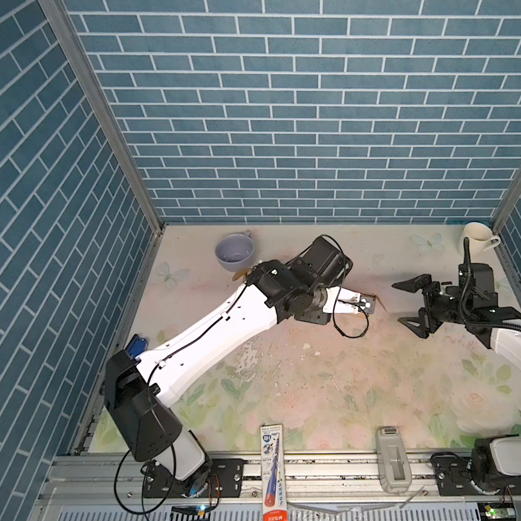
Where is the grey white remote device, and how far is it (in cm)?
(394, 473), 71.9 cm
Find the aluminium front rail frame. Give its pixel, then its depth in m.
(334, 497), 0.736 m
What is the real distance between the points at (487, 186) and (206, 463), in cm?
110.5
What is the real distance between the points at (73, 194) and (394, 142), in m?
0.847
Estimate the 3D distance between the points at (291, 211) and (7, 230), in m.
0.771
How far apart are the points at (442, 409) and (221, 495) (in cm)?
52.6
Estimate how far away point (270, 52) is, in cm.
84.5
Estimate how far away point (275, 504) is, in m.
0.706
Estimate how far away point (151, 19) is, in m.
0.794
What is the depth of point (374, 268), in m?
1.136
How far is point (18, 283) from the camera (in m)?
0.679
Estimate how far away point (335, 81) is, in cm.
89.9
